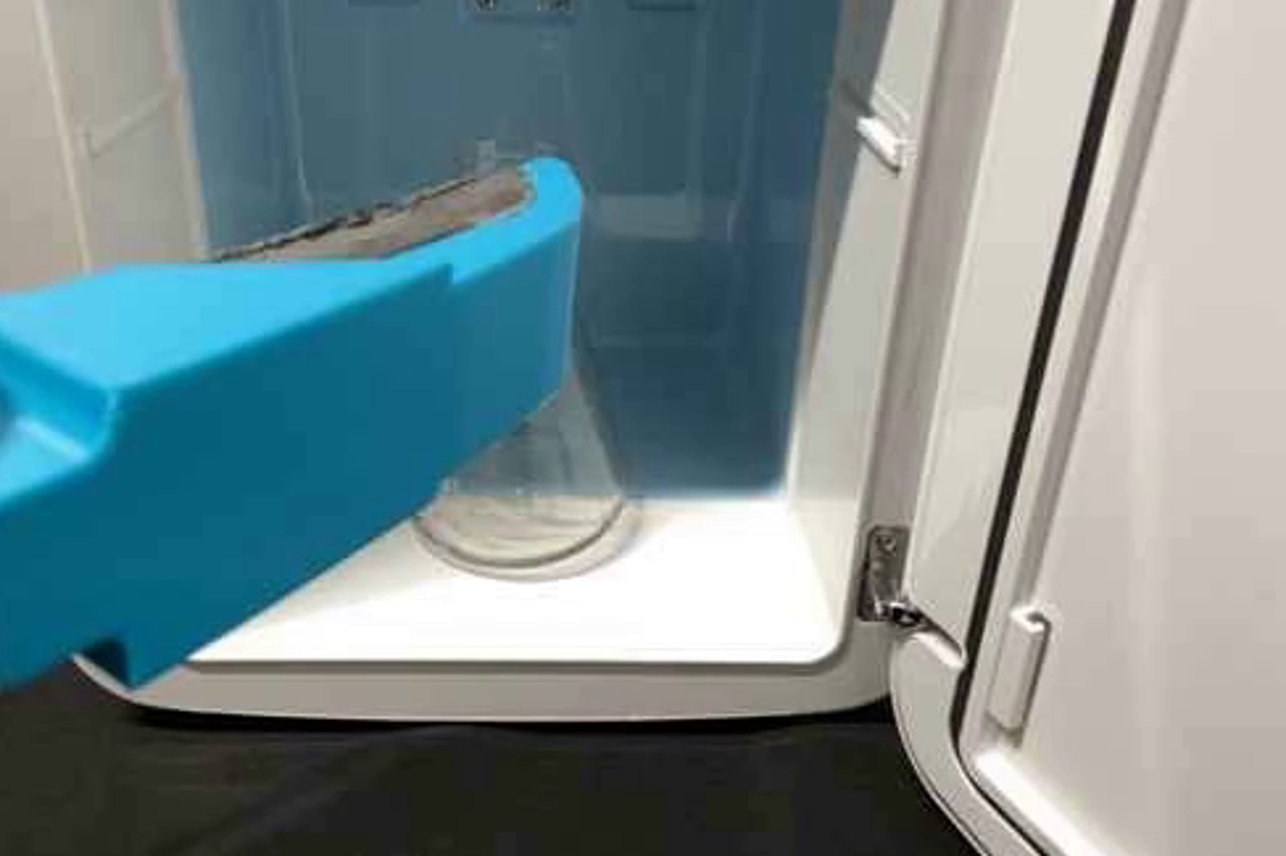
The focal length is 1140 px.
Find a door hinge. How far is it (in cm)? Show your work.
Position in the image: (886, 604)
Edges: (892, 525), (892, 622)
Size in the image = 622 − 525 = 97 px
Real size ≈ 2.7 cm
Distance = focal length × real size / size in the image = 1140 × 2.7 / 97 = 31.7 cm
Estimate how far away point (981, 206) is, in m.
0.278
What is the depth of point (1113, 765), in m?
0.275
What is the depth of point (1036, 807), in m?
0.297
